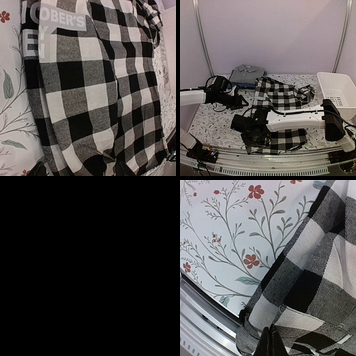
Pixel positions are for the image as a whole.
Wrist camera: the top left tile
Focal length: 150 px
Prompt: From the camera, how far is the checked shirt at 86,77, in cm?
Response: 21.0

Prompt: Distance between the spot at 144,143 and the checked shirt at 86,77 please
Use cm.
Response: 25.4

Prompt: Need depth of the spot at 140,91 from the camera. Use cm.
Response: 33.9

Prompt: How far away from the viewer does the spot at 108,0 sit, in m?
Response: 0.295

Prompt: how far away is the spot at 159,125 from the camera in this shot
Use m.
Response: 0.361

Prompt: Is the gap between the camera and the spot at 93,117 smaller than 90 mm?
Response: no

